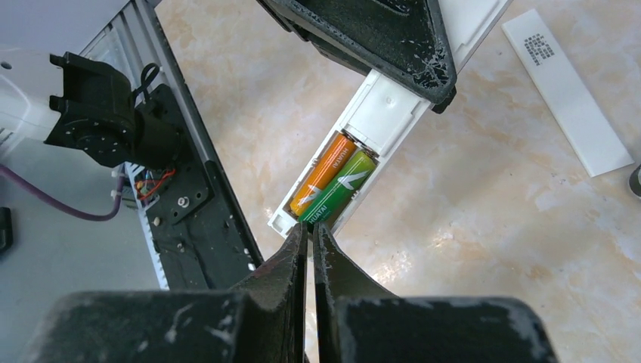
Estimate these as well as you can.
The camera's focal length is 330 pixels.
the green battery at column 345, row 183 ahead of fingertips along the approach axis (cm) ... 1
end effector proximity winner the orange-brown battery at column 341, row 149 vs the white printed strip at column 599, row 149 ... orange-brown battery
